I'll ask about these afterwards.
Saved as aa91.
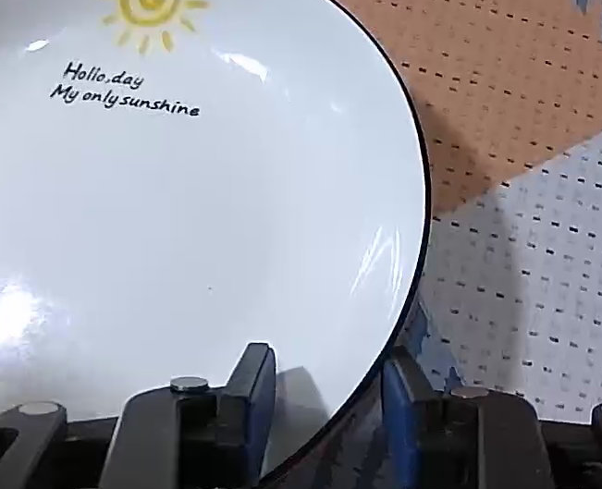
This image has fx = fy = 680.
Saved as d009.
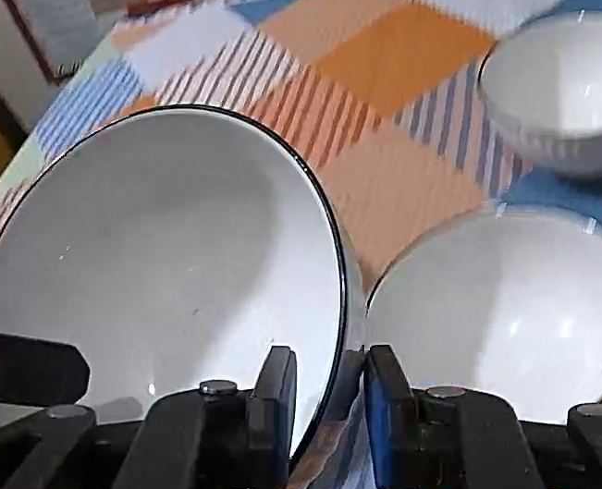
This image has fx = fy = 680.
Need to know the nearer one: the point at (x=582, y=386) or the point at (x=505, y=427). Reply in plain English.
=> Of the point at (x=582, y=386) and the point at (x=505, y=427), the shallower in depth is the point at (x=505, y=427).
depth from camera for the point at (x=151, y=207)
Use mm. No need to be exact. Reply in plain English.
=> The point at (x=151, y=207) has a depth from the camera of 182 millimeters.
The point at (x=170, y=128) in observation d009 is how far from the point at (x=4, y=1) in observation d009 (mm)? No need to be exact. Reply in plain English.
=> The point at (x=170, y=128) in observation d009 lies at a distance from the point at (x=4, y=1) in observation d009 of about 1792 millimeters.
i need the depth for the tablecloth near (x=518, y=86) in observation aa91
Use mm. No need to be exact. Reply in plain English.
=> The distance between the lens and the tablecloth near (x=518, y=86) in observation aa91 is 247 millimeters.
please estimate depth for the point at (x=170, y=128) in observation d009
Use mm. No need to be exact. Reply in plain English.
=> The point at (x=170, y=128) in observation d009 lies at roughly 174 millimeters from the camera.
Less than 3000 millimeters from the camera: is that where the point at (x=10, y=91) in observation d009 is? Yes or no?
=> Yes.
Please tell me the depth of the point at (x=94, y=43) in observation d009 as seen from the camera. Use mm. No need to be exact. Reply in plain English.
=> Relative to the camera, the point at (x=94, y=43) in observation d009 sits at a depth of 1699 millimeters.
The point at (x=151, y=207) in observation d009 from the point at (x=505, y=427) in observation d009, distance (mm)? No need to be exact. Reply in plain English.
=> From the point at (x=151, y=207) in observation d009 to the point at (x=505, y=427) in observation d009 it is 121 millimeters.
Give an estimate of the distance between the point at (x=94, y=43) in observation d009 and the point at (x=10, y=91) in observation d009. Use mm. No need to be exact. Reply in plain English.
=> A straight line from the point at (x=94, y=43) in observation d009 to the point at (x=10, y=91) in observation d009 would be 410 millimeters long.
